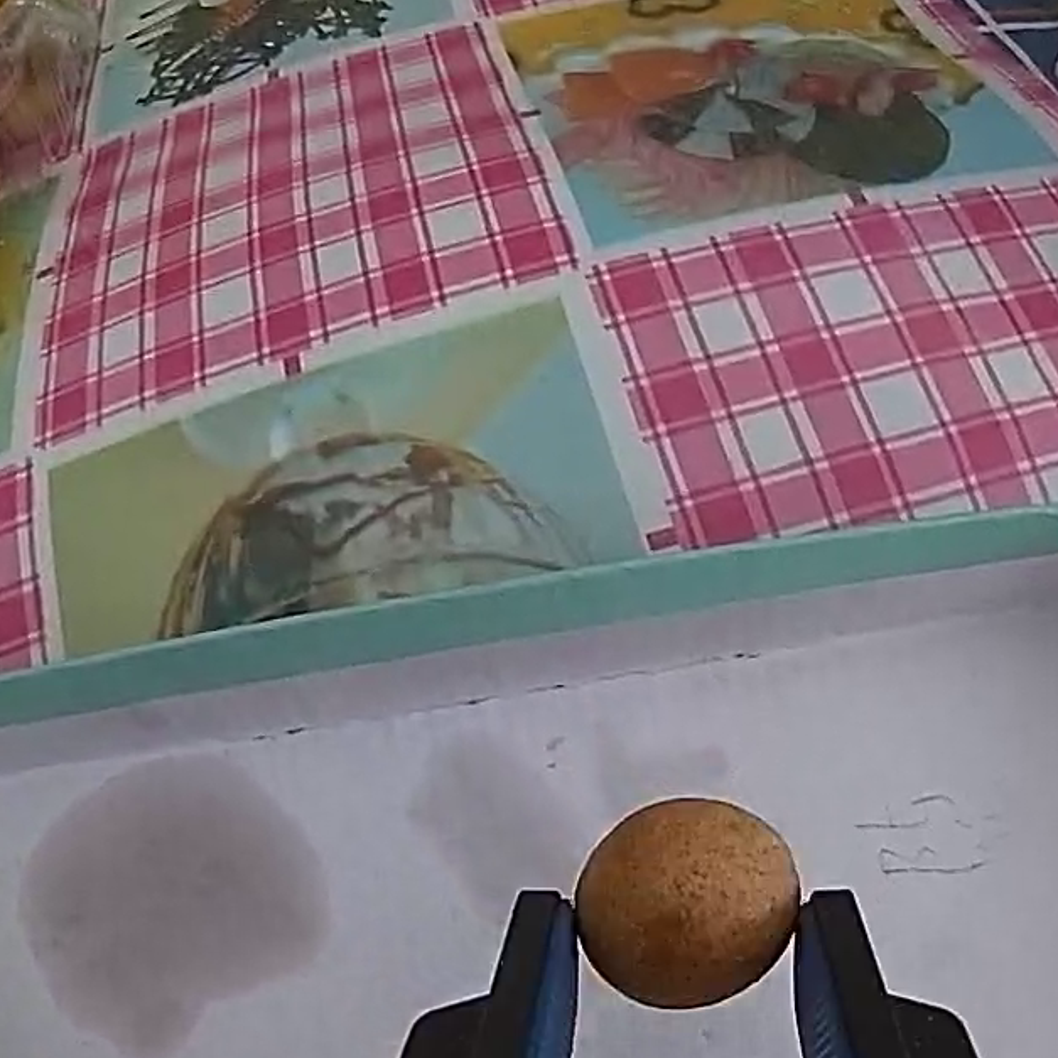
### Given a 0.5 inches finger opening, is the small brown speckled fruit located at (689, 903) narrow enough? (Y/N)
N.

### Holding the camera still, in which sideways direction must the small brown speckled fruit located at (689, 903) be moved to be centred in the image?
Left.

